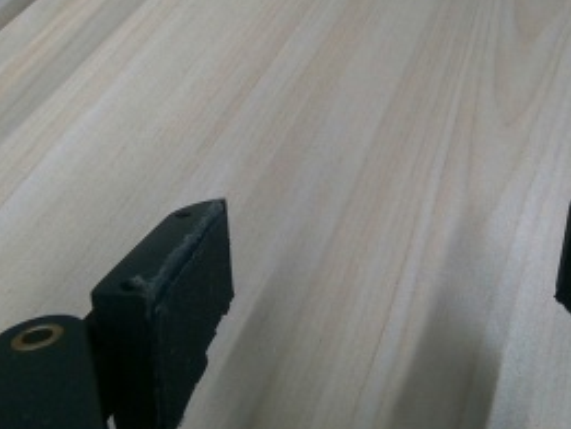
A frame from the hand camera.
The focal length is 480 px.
i need the depth for the surface at x=429, y=7 -> 0.170 meters
How far apart, point to point, are the surface at x=537, y=12 and the surface at x=191, y=307? -> 0.172 meters
For this image, determine the depth of the surface at x=18, y=130. -> 0.146 meters
How far back from the lens is the surface at x=537, y=12? -> 0.169 meters
Depth-wise, which is further back, the surface at x=377, y=9 or the surface at x=484, y=366? -> the surface at x=377, y=9
Work out how far the surface at x=191, y=307 is from the camera's viewpoint. -> 0.078 meters
What's the depth of the surface at x=460, y=189 in this frame? -> 0.135 meters
How much distance lies between the surface at x=18, y=130 and the surface at x=429, y=7, point to point? -> 0.142 meters
